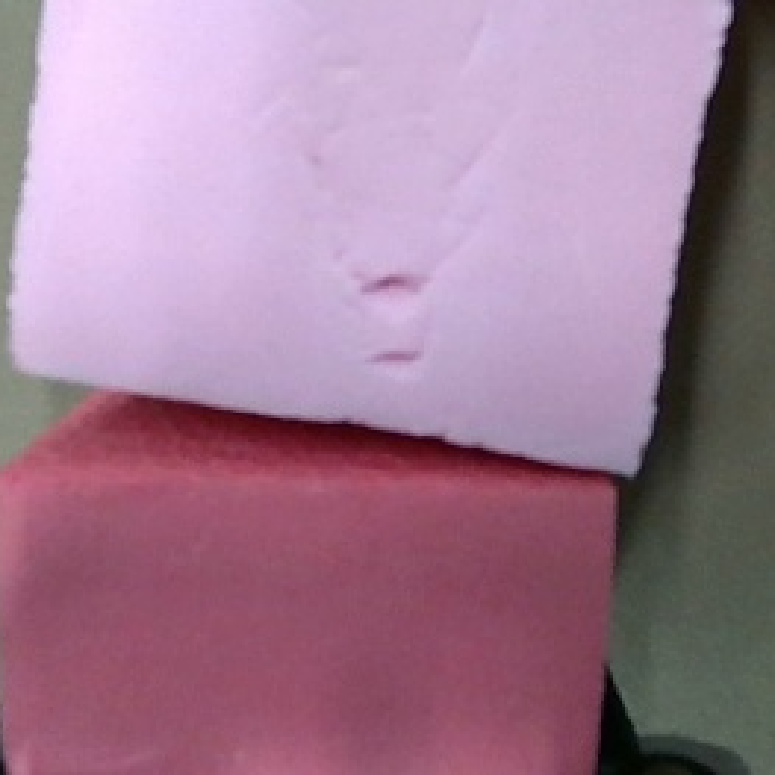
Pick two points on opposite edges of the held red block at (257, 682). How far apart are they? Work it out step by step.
Physical size ≈ 5.8 cm
Opposite edges: (1, 682), (602, 682)
Size in pixels = 602 - 1 = 601 px
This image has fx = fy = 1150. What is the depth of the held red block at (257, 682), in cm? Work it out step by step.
Distance = focal length × physical size / size in pixels = 1150 × 5.8 / 601 = 11.1 cm
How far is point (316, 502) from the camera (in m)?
0.11
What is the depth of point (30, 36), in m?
0.17
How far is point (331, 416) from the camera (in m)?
0.11
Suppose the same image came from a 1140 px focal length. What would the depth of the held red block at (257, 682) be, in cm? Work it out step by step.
Distance = focal length × physical size / size in pixels = 1140 × 5.8 / 601 = 11.0 cm
